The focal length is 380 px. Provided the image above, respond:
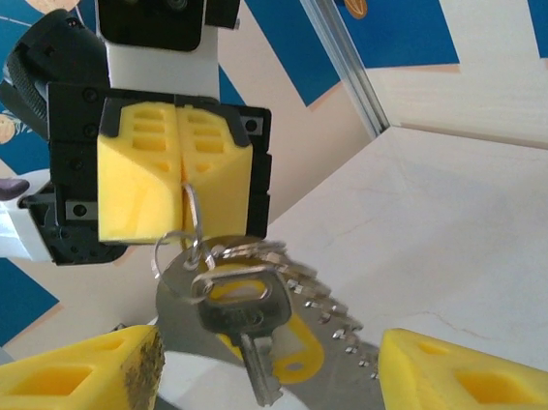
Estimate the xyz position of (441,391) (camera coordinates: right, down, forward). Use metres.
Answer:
(0.028, 0.031, 0.064)

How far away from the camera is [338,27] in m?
0.776

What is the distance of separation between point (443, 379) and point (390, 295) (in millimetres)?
448

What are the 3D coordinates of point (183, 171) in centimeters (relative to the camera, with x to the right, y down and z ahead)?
(-2.7, -1.0, 11.3)

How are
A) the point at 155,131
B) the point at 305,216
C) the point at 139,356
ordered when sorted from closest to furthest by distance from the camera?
the point at 139,356, the point at 155,131, the point at 305,216

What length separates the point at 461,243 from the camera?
1.618ft

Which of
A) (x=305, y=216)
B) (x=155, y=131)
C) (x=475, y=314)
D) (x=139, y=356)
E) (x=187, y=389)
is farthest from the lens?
(x=305, y=216)

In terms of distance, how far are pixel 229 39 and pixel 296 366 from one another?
2.362 ft

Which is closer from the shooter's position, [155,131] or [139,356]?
[139,356]

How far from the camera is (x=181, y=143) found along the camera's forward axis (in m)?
0.127

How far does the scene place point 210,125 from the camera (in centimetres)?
14.5

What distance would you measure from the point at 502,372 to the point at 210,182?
82 millimetres

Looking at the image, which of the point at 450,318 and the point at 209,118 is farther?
the point at 450,318

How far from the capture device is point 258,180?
0.192 meters

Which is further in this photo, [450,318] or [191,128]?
[450,318]

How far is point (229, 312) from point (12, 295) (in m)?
0.789

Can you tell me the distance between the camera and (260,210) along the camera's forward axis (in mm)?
193

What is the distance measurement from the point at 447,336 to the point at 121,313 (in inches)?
25.68

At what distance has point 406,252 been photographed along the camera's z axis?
0.531m

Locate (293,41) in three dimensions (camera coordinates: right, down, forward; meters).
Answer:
(0.040, -0.334, 0.777)

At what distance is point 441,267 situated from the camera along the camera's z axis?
48.0 centimetres

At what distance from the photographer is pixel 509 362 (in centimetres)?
7.3

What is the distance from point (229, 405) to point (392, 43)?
64.5 centimetres
